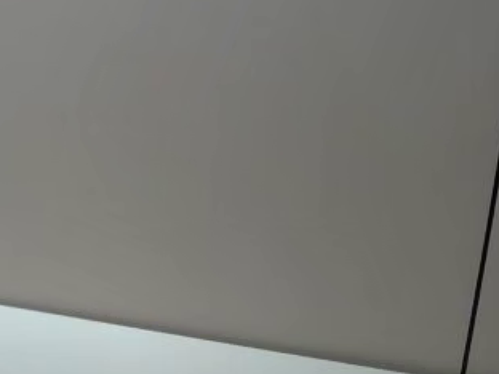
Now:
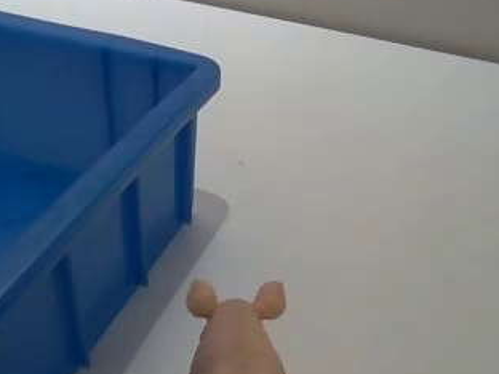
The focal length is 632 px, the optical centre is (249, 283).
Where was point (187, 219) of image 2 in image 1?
out of view
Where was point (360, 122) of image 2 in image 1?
out of view
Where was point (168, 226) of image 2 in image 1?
out of view
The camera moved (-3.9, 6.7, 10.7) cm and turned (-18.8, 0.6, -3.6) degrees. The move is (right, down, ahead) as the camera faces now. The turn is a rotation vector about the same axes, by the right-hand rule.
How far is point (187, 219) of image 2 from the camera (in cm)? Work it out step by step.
In image 1: out of view, so can't triangulate
Depth ≈ 29.6 cm
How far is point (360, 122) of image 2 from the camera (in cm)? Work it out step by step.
In image 1: out of view, so can't triangulate
Depth ≈ 39.0 cm
